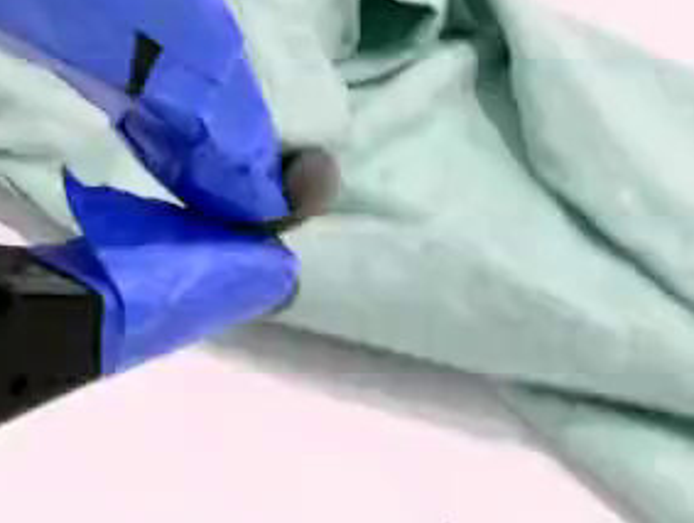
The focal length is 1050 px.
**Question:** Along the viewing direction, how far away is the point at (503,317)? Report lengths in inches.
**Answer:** Roughly 7.5 in.

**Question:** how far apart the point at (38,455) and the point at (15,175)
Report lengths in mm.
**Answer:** Around 70 mm.

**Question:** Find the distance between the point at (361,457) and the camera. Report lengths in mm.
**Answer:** The camera is 188 mm from the point at (361,457).

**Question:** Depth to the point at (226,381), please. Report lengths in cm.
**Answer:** Somewhere near 19.9 cm.

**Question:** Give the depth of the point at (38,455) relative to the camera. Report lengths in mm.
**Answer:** The depth is 186 mm.

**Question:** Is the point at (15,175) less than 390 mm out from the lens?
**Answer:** Yes

